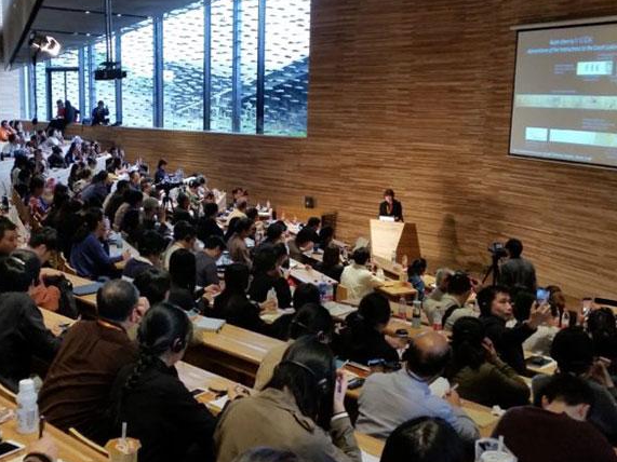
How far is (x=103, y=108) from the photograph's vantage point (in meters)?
19.1

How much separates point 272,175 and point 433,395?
39.1 feet

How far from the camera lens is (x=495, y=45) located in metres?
11.6

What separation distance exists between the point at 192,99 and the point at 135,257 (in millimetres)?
11482

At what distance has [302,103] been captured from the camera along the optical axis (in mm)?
15299

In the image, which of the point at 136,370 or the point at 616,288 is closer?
the point at 136,370

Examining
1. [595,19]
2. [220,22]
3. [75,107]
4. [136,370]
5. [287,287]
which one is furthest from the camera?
[75,107]

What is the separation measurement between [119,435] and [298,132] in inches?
493

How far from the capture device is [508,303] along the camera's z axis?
19.9ft

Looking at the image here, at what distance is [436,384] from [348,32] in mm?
10413

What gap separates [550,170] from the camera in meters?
11.0

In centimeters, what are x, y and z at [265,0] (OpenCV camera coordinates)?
(-88, -468, 1569)

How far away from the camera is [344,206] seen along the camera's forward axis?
14.2m

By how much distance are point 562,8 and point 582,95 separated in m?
1.21

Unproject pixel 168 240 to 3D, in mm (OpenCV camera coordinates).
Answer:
(-1327, 87, 7248)

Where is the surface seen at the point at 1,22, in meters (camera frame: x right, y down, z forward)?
(-8.44, -5.77, 20.59)

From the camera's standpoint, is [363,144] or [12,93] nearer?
[363,144]

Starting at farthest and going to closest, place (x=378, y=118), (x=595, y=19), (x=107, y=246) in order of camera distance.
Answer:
(x=378, y=118) > (x=595, y=19) > (x=107, y=246)

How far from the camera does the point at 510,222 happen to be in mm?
11712

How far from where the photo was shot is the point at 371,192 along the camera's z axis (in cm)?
1375

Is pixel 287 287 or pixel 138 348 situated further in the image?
pixel 287 287

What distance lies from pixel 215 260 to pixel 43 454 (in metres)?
4.59

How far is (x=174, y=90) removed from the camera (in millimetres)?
18413
